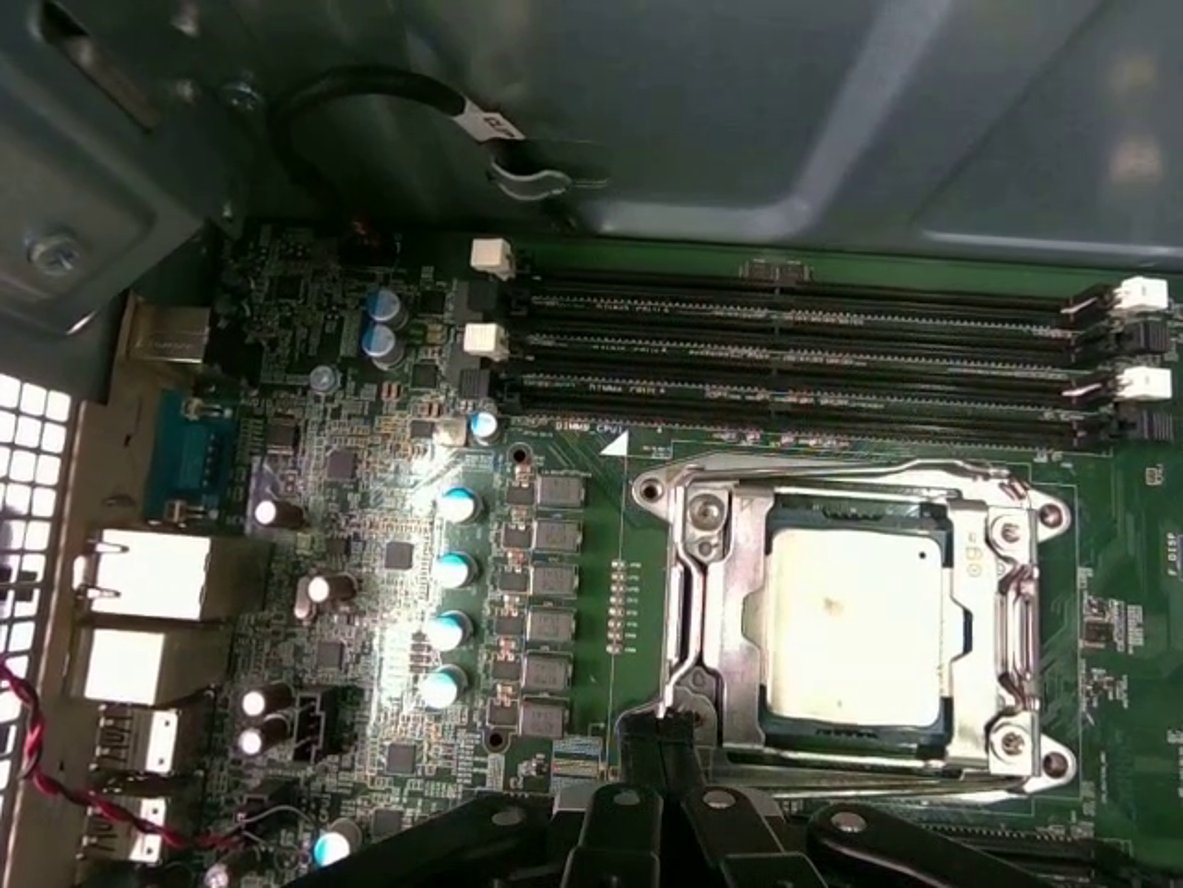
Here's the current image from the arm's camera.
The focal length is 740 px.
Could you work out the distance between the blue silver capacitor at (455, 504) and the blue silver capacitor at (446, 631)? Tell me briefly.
Close to 29 millimeters.
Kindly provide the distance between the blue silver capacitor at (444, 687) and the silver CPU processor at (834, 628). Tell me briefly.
About 87 millimeters apart.
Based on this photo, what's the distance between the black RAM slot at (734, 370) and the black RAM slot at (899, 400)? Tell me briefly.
Somewhere around 40 millimeters.
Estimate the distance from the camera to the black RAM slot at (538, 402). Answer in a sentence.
The depth is 176 millimeters.
